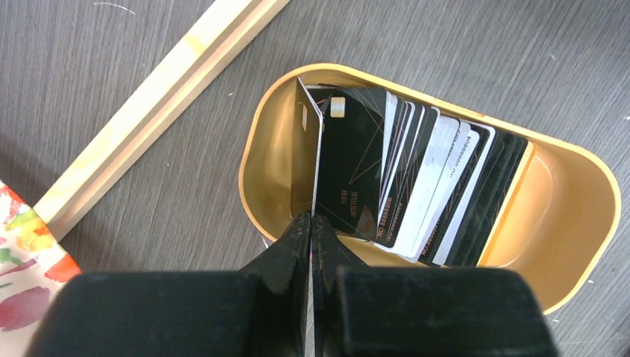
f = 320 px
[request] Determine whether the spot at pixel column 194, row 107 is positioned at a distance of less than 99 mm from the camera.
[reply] No
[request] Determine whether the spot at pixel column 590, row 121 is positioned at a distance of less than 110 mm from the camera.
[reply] No
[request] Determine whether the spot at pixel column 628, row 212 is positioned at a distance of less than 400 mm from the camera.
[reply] Yes
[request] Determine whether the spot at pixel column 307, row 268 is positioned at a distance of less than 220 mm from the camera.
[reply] Yes
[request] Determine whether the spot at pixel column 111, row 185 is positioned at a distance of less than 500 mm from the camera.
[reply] Yes
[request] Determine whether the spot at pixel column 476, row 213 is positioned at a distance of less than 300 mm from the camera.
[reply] Yes
